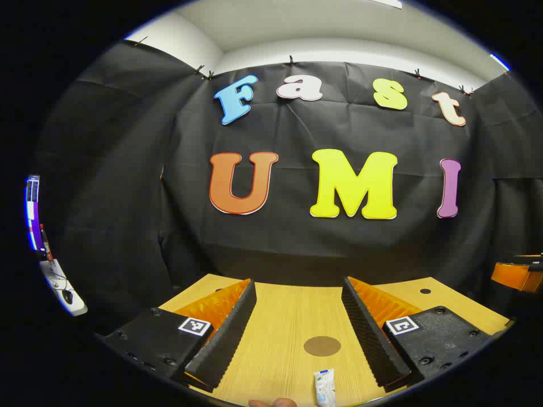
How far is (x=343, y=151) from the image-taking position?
0.609 metres

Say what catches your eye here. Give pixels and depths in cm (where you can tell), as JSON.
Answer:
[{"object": "white toothpaste tube", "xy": [324, 388]}, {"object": "round brown coaster", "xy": [321, 346]}, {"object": "wooden desktop", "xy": [281, 339], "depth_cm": 31.8}]

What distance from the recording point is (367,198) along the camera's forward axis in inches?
22.30

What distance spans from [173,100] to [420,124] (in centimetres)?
132.6

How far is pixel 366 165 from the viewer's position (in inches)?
22.52

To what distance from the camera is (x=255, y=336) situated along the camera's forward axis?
33.2cm

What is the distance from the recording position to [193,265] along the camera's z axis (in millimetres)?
788

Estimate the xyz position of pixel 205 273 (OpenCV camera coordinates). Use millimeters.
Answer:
(-341, 387, 787)

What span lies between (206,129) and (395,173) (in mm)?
899

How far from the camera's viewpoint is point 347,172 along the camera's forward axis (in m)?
0.593

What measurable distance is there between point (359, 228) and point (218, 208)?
557 millimetres

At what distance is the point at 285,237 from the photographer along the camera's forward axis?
64.2cm

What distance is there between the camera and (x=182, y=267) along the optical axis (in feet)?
2.600

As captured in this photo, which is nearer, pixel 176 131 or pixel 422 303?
pixel 422 303

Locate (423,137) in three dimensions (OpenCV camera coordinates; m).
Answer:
(0.649, -0.346, 0.522)

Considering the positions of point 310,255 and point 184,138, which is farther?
point 184,138

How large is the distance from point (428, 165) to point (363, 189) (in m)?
0.322
